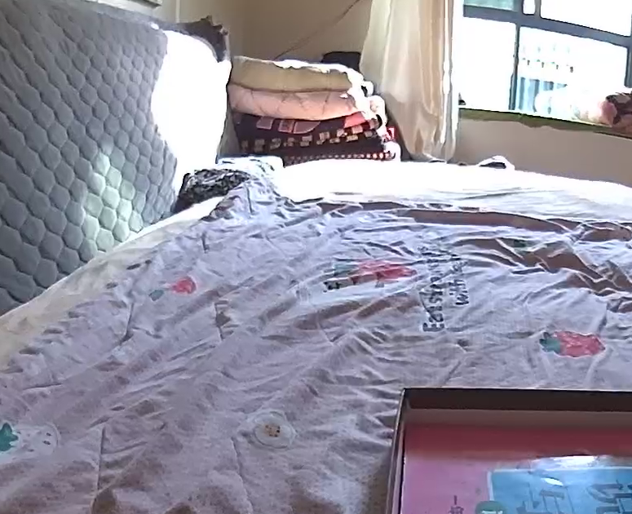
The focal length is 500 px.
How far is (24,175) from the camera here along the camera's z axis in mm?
732

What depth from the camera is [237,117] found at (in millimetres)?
1896

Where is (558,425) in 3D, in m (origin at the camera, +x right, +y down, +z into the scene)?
(0.181, 0.121, 0.330)

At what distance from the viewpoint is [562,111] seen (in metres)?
3.133

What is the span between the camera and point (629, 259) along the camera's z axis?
2.280 feet

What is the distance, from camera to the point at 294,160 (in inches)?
76.25

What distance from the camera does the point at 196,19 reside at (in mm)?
2048

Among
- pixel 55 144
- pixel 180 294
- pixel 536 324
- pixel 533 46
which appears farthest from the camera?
pixel 533 46

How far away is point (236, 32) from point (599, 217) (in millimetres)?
2187

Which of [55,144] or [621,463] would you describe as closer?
[621,463]

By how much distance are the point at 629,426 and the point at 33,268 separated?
0.820 meters

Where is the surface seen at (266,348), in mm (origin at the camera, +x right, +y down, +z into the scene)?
(-47, 83, 463)

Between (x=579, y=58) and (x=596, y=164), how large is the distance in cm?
106.3

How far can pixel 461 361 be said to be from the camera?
439 millimetres

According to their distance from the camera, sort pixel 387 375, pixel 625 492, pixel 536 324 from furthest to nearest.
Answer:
pixel 536 324 → pixel 387 375 → pixel 625 492

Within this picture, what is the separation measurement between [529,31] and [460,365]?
348.1cm

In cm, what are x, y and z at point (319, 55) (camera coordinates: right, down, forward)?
(-2.7, -112.5, 264.2)

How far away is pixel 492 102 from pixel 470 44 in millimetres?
451

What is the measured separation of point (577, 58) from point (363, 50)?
1.707m

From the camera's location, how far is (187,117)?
1422 mm

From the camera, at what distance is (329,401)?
1.248 ft

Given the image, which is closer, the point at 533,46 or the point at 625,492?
the point at 625,492

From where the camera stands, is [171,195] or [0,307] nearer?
[0,307]
